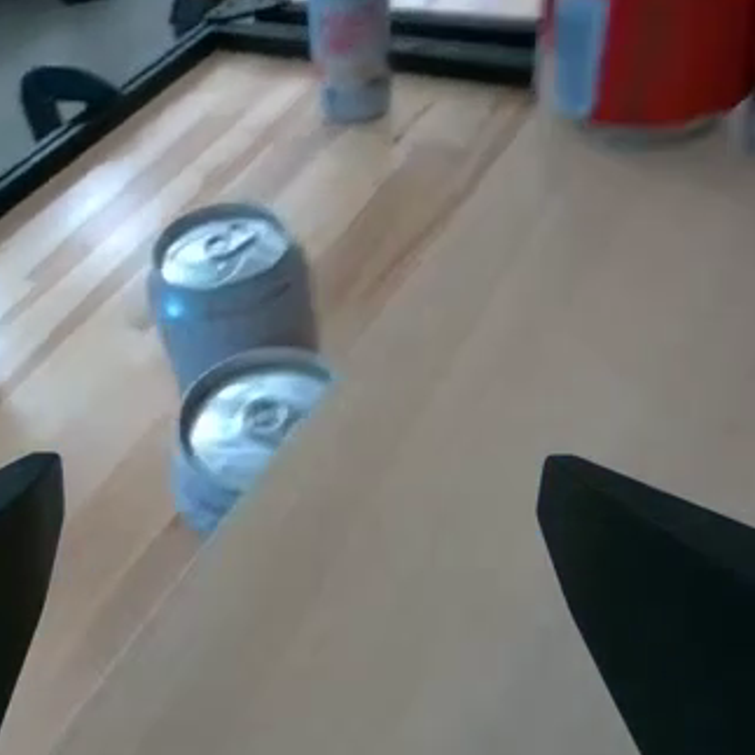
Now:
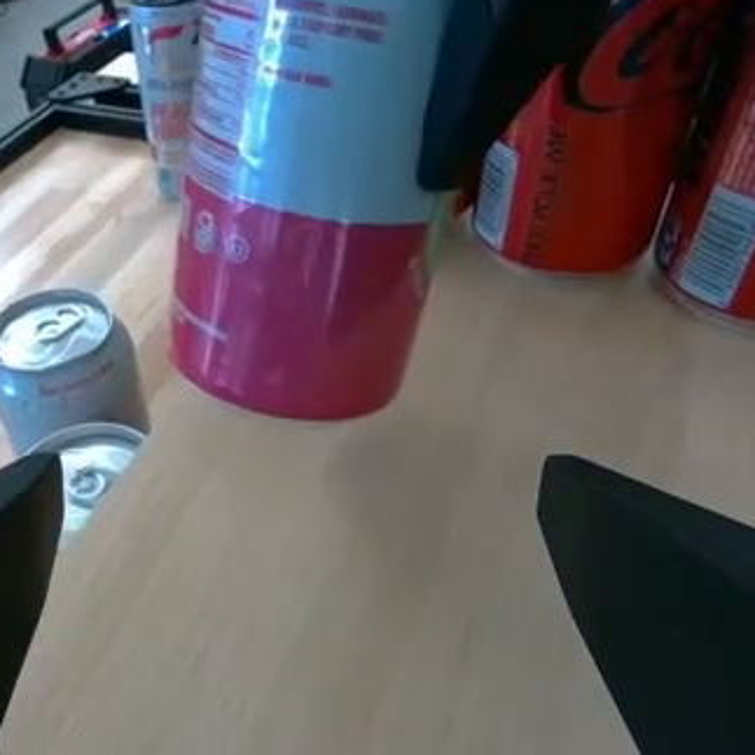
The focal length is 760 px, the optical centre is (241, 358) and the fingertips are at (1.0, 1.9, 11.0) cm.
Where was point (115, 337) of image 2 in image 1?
[291, 256]
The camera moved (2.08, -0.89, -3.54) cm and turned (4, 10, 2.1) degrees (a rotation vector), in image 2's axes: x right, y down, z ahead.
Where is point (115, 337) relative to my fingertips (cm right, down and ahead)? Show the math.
Same point in image 1: (291, 256)
Lens distortion: small
Without the rotation = (291, 256) rotated by (-4, -10, -2.1) degrees = (155, 310)
Disparity in x = 155 − 115 = 40 px
Pixels from centre = 155 − 241 = -86 px
Depth = (focal length × move right − pixels from centre × move ahead) / disparity = (760 × 2.08 − (-86) × (-3.54)) / 40 = (1580.8 − 304.44) / 40 = 1276.36 / 40 = 31.9 cm
Right of the camera = (x − centre x) × depth / focal length = (115 − 241) × 31.9 / 760 = -5.3 cm
Down from the camera = (y − centre y) × depth / focal length = (337 − 358) × 31.9 / 760 = -0.9 cm
From the fingertips = (right, down, depth) − fingertips = (-5.3, -0.9, 31.9) − (1.0, 1.9, 11.0) = (-6.3, -2.8, 20.9) cm
If I closed now, would that point be between the fingertips? no
